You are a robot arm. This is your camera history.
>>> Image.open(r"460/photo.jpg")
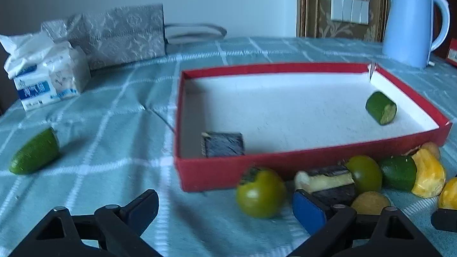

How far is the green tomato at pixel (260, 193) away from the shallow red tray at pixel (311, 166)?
55 mm.
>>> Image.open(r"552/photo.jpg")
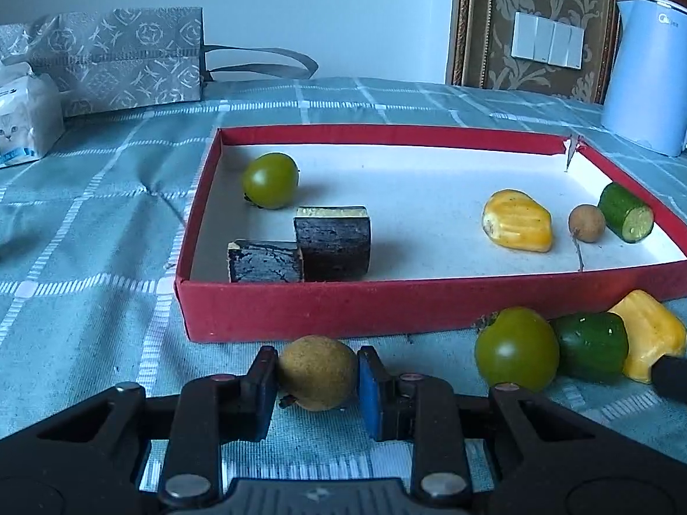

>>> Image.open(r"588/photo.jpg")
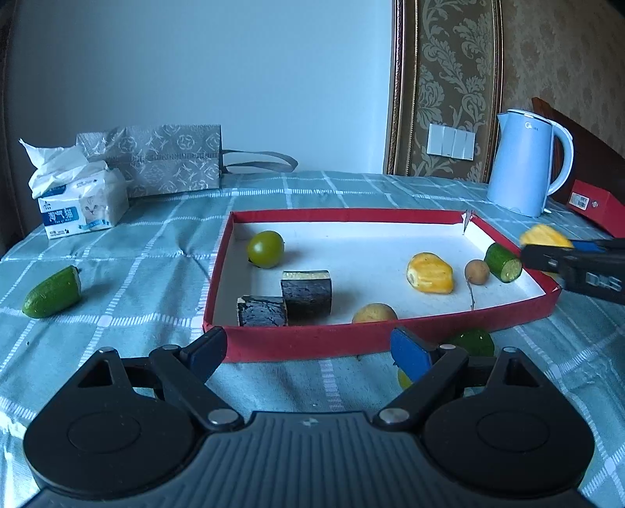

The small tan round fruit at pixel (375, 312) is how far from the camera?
187 mm.
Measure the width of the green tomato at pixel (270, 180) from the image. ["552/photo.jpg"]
35 mm.
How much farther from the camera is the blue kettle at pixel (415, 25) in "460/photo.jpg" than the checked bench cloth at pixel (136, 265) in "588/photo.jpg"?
164 mm.
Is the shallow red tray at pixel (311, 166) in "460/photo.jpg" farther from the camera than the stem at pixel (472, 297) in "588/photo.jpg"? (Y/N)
N.
